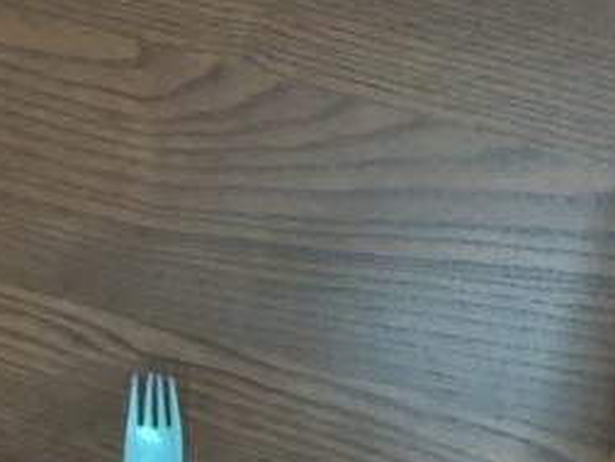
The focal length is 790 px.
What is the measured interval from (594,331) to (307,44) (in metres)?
0.179

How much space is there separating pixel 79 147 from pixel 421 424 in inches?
7.71

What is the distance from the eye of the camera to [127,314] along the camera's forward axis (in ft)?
1.136

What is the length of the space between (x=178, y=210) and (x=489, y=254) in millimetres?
138

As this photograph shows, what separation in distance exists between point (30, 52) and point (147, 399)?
0.550 feet

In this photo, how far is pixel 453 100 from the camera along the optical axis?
14.13 inches

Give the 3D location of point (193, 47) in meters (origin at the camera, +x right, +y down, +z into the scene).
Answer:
(-0.052, -0.082, 0.366)

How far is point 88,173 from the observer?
14.06 inches

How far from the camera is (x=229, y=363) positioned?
1.120 feet

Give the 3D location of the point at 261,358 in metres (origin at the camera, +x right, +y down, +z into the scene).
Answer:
(-0.020, 0.056, 0.342)

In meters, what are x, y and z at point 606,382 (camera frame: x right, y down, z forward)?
(0.128, 0.066, 0.336)

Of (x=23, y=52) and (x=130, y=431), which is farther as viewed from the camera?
(x=23, y=52)

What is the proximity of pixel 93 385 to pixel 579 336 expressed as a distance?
0.213 m

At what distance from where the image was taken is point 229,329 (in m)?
0.344

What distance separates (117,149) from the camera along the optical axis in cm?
35.9

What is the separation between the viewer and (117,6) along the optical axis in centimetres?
37.0

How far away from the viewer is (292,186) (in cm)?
35.4

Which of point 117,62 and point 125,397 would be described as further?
point 117,62

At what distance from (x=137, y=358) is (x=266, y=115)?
0.401ft

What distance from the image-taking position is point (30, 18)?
0.370 metres

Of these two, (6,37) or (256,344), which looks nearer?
(256,344)
